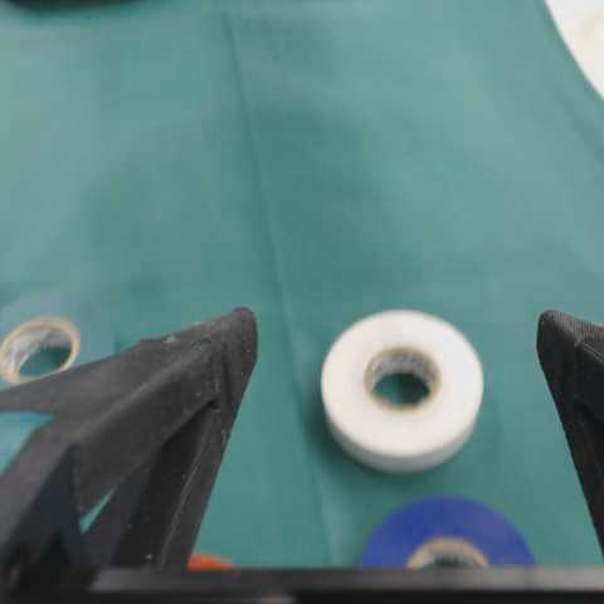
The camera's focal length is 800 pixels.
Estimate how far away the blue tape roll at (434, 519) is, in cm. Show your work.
True span ~ 5.9 cm
Edge pixels: (375, 532), (514, 530)
Apparent span = sqrt((514 - 375)**2 + (532 - 530)**2) = 139 px
Distance from the camera = focal length * true span / apparent span = 800 * 5.9 / 139 = 34.0 cm
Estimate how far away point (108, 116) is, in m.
0.508
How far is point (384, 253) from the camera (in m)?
0.448
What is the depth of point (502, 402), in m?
0.394
